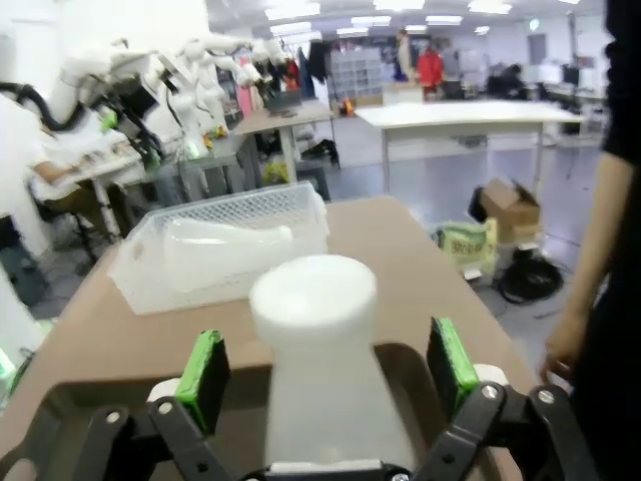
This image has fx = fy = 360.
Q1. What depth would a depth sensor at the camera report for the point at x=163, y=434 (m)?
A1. 0.08 meters

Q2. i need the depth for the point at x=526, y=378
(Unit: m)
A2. 0.28 meters

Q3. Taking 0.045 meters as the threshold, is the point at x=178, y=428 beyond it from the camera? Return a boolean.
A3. true

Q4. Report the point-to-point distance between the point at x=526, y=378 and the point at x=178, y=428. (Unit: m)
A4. 0.31 meters

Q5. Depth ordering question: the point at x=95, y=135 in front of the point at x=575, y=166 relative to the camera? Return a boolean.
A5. true

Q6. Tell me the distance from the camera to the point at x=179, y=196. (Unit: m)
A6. 2.17 meters

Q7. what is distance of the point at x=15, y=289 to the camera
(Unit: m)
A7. 1.97 meters

